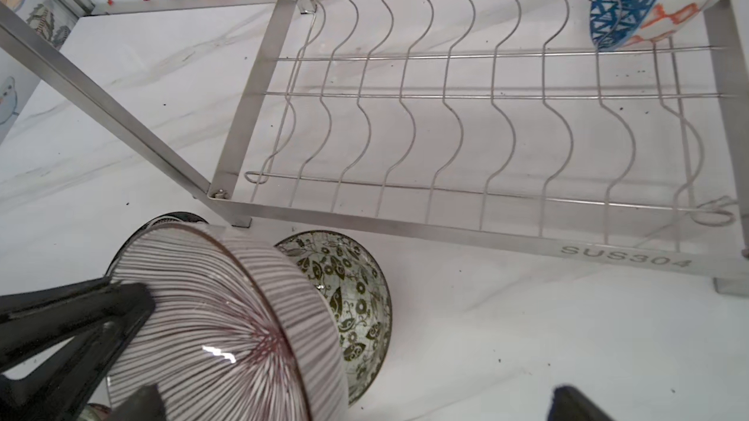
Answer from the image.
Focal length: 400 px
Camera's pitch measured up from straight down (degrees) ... 26
